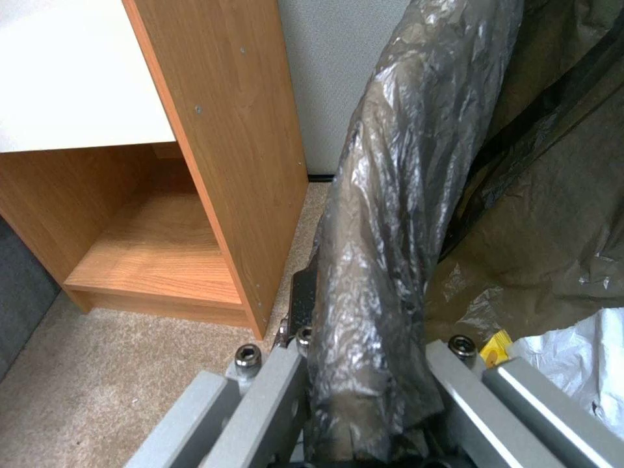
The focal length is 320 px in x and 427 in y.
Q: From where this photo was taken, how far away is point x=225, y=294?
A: 45.7 cm
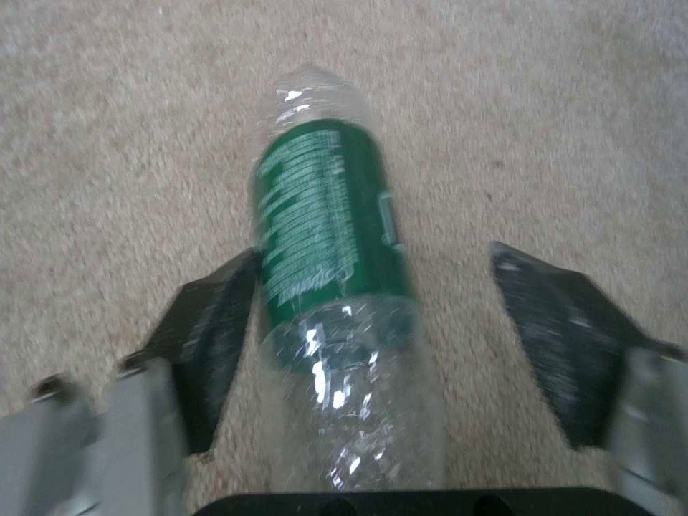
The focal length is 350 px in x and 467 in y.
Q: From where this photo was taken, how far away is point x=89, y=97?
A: 20.0 cm
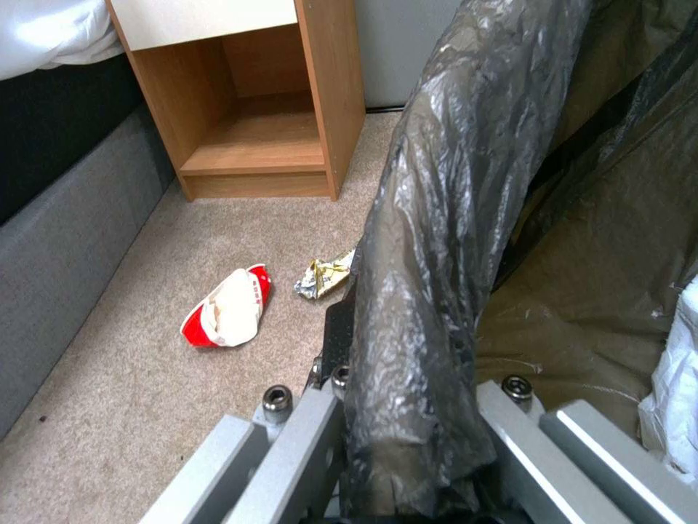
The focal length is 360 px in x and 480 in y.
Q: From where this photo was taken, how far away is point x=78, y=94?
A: 57.8 cm
